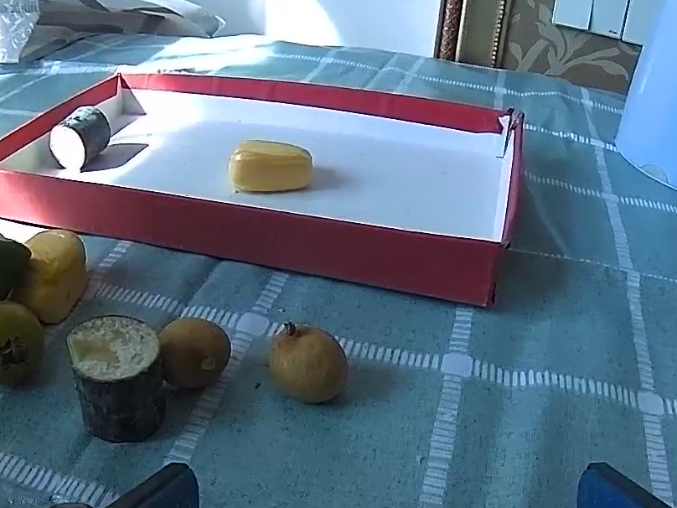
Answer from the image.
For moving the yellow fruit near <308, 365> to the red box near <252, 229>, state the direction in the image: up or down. up
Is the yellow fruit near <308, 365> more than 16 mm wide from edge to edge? yes
